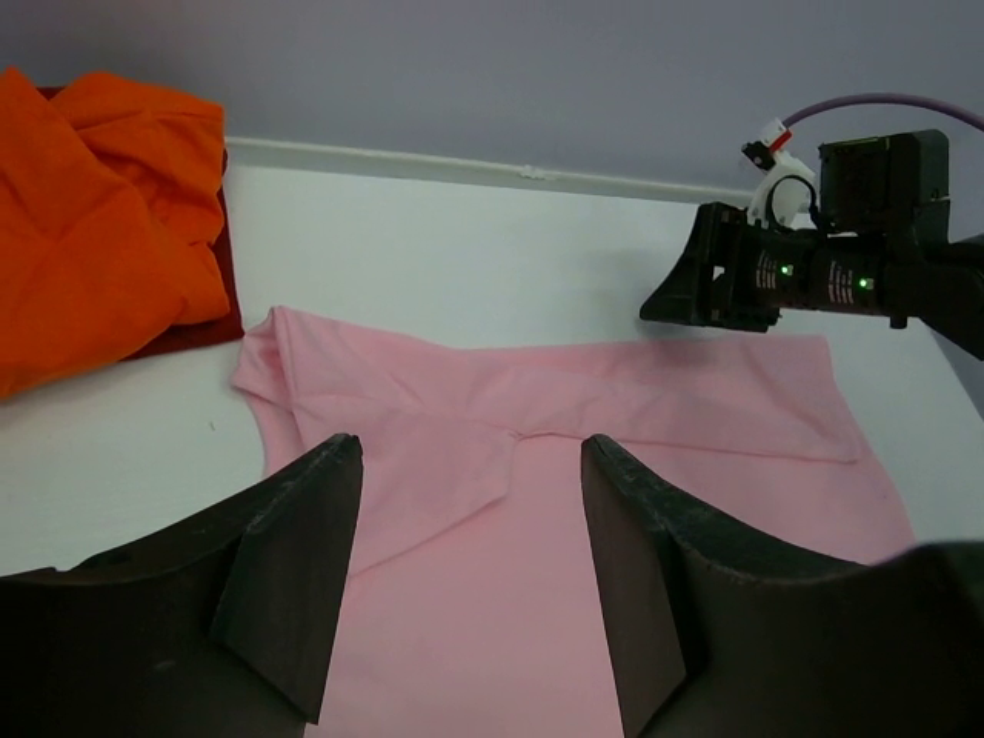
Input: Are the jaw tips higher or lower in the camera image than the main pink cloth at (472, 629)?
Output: Higher.
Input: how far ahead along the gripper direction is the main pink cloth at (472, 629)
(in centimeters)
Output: 4.0cm forward.
